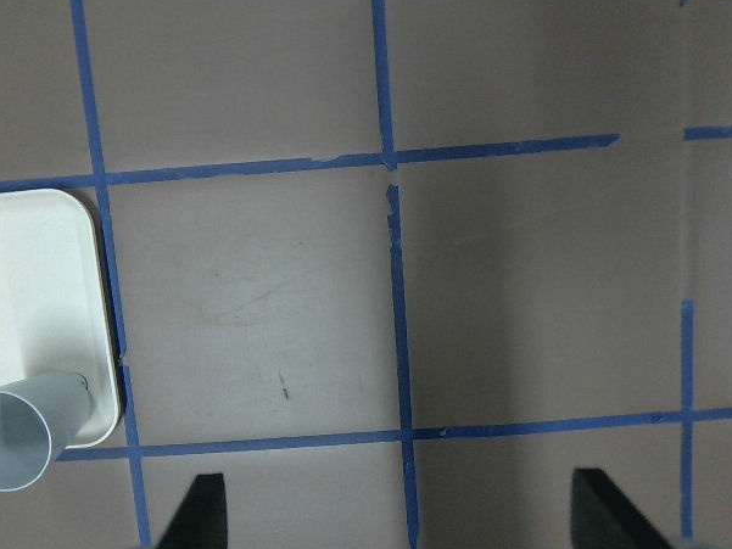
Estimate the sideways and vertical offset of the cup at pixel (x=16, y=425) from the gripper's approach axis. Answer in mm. left by 290 mm; down by 95 mm
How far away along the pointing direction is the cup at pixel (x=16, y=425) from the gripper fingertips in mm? 291 mm
